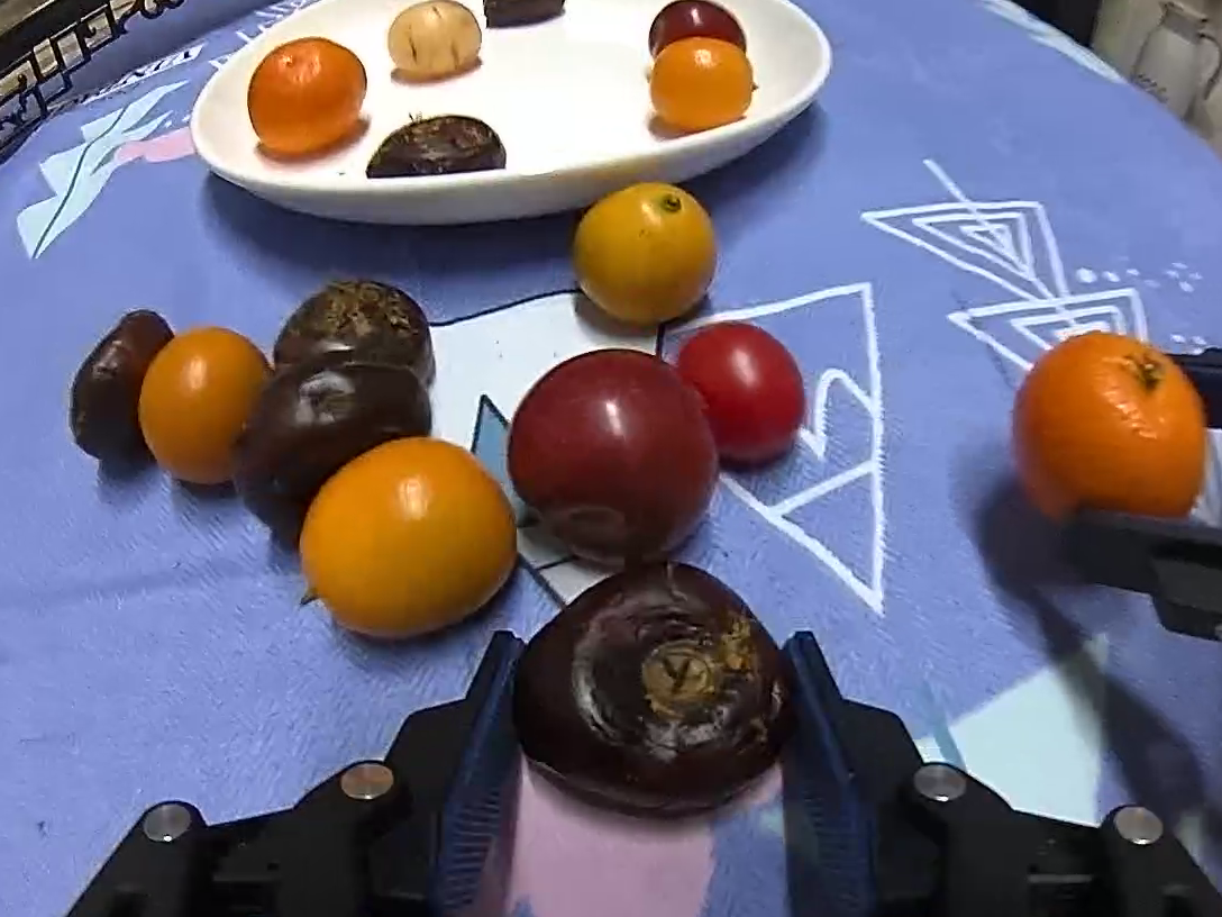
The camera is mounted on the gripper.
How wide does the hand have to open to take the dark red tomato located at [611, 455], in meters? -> 0.037 meters
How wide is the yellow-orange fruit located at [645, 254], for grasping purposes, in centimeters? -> 3.6 centimeters
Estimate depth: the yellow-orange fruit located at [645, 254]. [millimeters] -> 156 millimeters
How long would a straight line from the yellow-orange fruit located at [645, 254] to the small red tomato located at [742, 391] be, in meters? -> 0.043 meters
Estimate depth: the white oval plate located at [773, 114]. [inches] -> 7.2 inches
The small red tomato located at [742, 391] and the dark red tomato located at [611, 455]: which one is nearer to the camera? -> The dark red tomato
